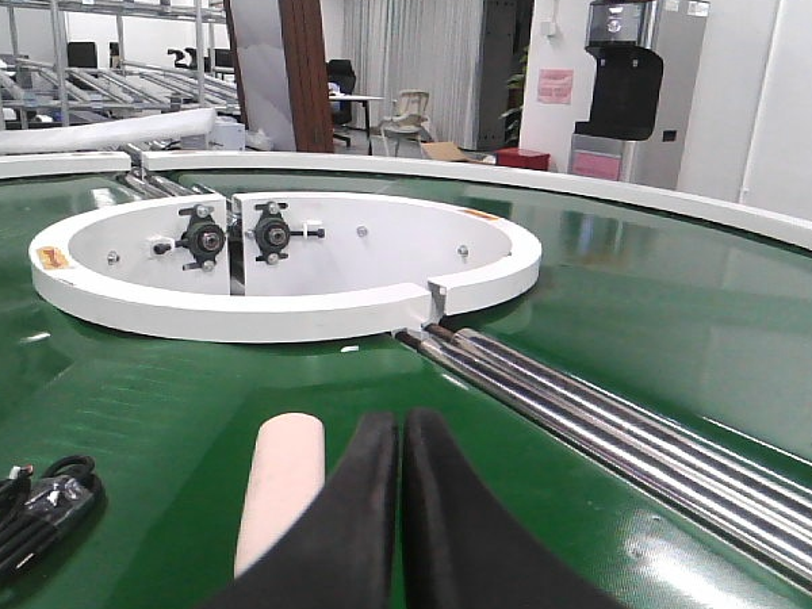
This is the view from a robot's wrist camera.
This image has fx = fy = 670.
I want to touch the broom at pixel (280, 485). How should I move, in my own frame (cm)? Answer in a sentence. That's 5.8 centimetres left, 13.8 centimetres down and 17.7 centimetres forward.
